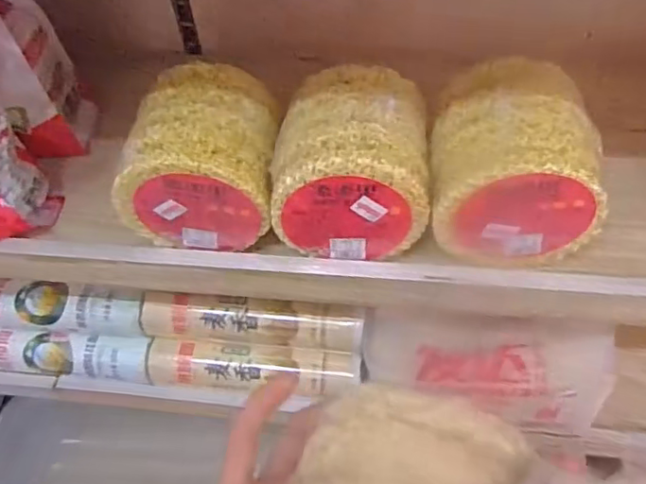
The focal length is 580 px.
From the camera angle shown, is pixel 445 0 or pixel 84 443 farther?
pixel 84 443

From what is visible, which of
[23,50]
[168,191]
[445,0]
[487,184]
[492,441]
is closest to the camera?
[492,441]

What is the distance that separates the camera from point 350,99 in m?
0.42

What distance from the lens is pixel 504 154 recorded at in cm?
37.6

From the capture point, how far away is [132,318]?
0.66m

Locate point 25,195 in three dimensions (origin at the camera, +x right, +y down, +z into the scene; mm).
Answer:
(-250, -39, 488)

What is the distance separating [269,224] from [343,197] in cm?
6.4

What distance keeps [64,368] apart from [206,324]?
0.613 feet

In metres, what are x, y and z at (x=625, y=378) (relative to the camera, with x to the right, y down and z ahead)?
(0.383, 0.173, 0.735)

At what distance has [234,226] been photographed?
44.3 centimetres

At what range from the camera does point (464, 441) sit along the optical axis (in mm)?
256

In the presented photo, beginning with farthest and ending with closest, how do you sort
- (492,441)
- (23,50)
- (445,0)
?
1. (445,0)
2. (23,50)
3. (492,441)

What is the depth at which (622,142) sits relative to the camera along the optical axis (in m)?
0.72

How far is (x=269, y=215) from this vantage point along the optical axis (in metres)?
0.42

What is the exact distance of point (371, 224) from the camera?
0.43m

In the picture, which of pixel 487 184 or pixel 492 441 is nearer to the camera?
pixel 492 441

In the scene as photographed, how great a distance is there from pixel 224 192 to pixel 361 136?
0.338ft

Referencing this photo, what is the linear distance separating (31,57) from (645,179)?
2.002 ft

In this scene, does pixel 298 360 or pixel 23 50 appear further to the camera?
pixel 298 360

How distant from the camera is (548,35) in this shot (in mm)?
634

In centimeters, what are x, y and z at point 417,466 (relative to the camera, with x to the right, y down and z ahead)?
(4.0, 9.6, 24.7)

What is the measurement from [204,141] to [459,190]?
0.581 feet

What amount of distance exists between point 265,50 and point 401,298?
321 millimetres
